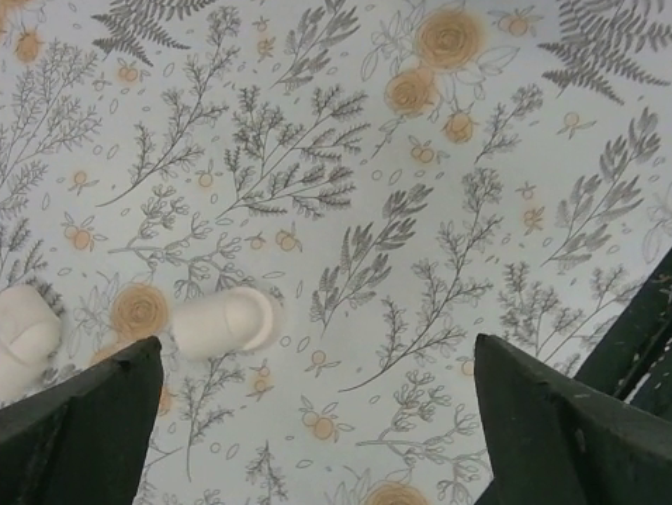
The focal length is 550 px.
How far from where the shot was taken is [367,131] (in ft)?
1.14

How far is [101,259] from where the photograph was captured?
1.179ft

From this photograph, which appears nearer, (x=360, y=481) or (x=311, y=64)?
(x=360, y=481)

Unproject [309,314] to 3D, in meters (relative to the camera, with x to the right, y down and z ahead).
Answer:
(-0.016, 0.038, 0.337)

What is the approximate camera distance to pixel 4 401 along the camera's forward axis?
329 millimetres

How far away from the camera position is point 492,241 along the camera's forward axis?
1.079 feet

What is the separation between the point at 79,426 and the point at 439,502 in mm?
267

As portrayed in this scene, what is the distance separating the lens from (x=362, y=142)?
0.35m

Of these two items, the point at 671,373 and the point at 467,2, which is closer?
the point at 671,373

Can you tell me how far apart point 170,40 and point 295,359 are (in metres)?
0.23

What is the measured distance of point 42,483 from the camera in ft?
0.27

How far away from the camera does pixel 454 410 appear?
0.32 metres

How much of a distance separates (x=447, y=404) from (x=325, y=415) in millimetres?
73

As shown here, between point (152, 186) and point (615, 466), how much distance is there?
13.20 inches

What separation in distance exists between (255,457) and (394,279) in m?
0.14

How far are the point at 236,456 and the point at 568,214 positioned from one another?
246 millimetres

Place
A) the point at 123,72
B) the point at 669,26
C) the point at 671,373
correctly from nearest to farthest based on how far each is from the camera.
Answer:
the point at 671,373 → the point at 669,26 → the point at 123,72

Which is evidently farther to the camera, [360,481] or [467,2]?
[467,2]

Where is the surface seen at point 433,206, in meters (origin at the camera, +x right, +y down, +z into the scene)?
(0.059, -0.028, 0.336)

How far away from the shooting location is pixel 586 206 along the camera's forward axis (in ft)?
1.06

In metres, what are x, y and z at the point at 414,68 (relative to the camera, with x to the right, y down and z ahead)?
(0.049, -0.115, 0.349)

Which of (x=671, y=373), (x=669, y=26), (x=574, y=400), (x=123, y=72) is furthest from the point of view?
(x=123, y=72)

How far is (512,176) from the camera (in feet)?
1.09
